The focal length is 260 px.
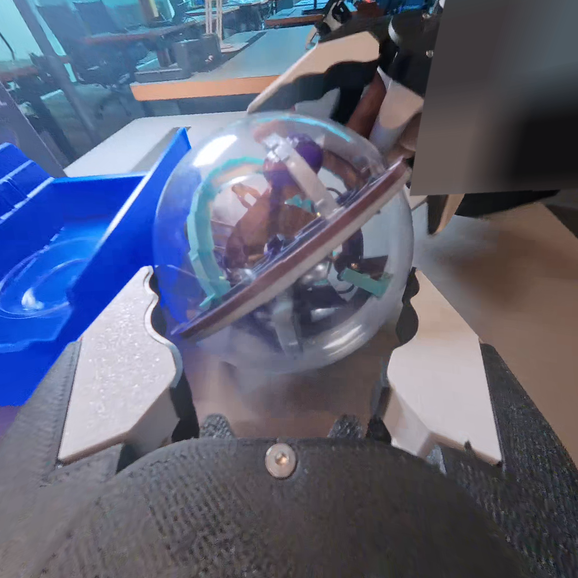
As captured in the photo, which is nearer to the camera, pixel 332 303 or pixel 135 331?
pixel 135 331

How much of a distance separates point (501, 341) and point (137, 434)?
0.25m

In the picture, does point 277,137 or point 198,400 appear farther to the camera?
point 198,400

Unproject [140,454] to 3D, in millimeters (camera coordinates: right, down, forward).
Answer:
(-35, 39, 61)

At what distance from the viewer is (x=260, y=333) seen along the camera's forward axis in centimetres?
11.1

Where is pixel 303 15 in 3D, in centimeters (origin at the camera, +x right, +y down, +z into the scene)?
(11.1, -224.6, 206.4)

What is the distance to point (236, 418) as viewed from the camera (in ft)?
0.60

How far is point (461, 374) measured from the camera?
0.07m

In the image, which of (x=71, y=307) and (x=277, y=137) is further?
(x=71, y=307)

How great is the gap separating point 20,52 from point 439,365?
6.56 m

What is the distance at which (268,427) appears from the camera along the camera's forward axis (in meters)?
0.18

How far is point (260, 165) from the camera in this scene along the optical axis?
0.345 ft

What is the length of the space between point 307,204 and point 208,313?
57 millimetres

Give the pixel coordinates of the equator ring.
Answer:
(291, 259)

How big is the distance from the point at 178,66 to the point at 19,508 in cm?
92.8

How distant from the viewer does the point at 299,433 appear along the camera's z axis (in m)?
0.17

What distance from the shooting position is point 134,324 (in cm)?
8.7

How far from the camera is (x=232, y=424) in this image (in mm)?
180
